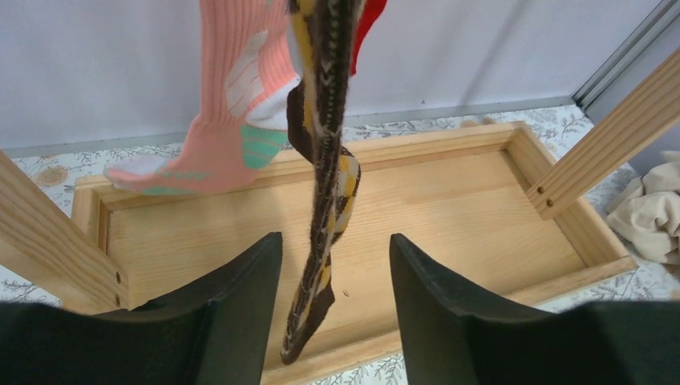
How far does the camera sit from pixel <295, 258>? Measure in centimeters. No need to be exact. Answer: About 38 cm
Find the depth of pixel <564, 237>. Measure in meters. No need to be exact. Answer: About 0.45 m
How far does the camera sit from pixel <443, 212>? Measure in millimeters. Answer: About 446 mm
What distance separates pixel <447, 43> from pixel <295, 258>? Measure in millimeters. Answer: About 362 mm
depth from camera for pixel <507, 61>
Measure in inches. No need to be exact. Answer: About 22 in
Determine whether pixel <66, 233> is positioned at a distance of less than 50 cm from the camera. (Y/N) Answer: Y
